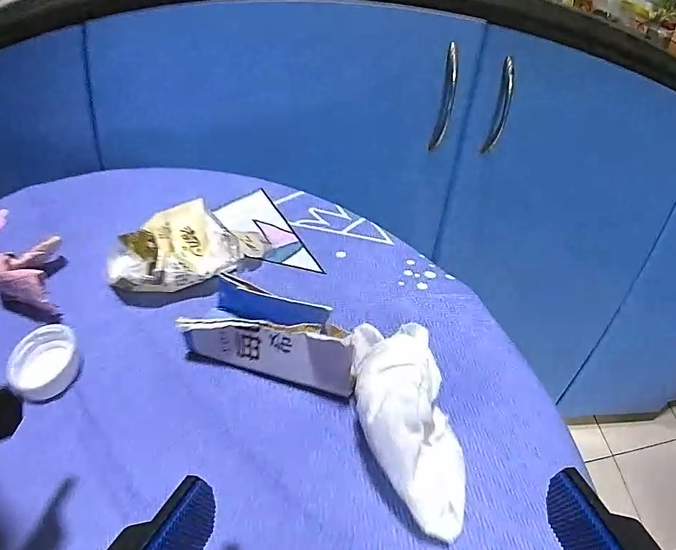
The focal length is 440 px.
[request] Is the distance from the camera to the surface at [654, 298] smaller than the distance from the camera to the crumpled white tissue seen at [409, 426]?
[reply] no
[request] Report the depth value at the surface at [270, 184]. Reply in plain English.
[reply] I'd say 33.3 centimetres.
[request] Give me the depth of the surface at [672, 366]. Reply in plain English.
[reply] The surface at [672, 366] sits about 75.6 centimetres away.
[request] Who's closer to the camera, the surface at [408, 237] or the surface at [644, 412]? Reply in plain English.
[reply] The closer one is the surface at [408, 237].
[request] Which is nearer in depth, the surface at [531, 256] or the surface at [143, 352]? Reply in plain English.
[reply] Looks like the surface at [143, 352].
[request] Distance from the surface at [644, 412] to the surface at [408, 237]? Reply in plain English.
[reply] About 87.3 centimetres, straight-line.
